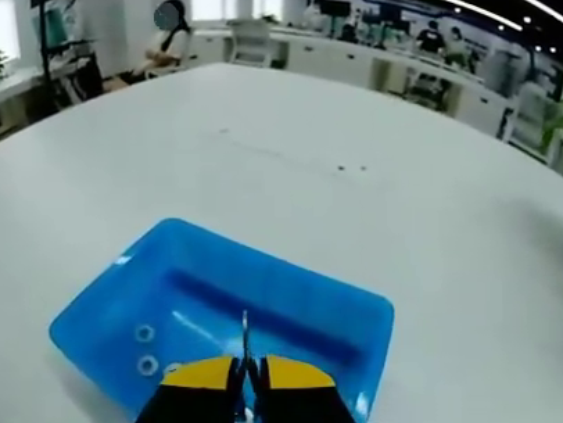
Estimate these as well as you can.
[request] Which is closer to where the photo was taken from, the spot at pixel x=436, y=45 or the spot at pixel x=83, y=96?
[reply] the spot at pixel x=83, y=96
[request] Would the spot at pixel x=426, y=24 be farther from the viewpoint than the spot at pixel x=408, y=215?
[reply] yes
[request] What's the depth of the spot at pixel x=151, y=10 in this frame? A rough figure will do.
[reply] approx. 2.9 meters
